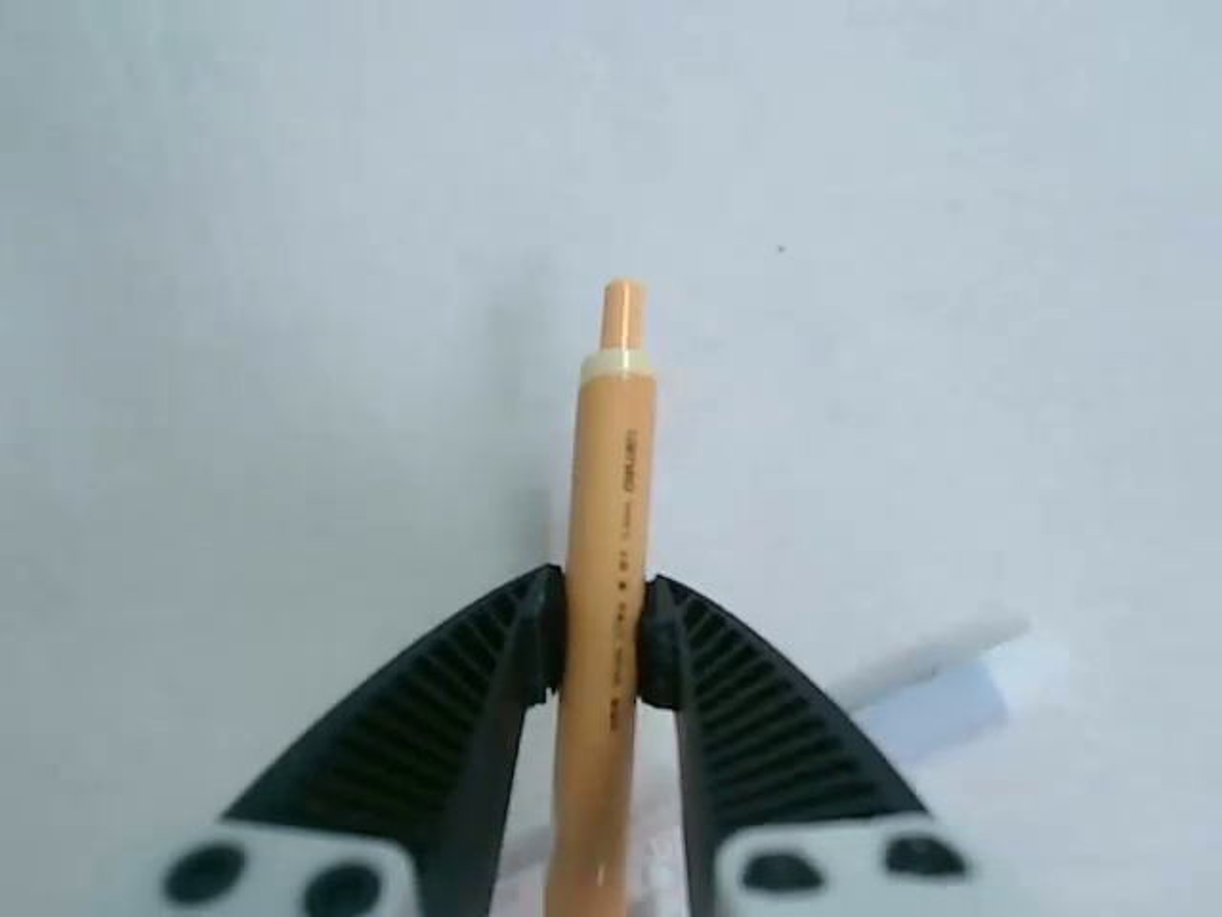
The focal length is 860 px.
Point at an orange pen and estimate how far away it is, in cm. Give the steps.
Location: (615, 478)
Endpoints: (565, 596), (643, 601)
Apparent size = sqrt((643 - 565)^2 + (601 - 596)^2) = 78 px
True size ≈ 1.2 cm
Depth = focal length * true size / apparent size = 860 * 1.2 / 78 = 13.2 cm
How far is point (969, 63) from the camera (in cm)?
15.1
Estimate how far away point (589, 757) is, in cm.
12.7
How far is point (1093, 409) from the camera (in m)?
0.16
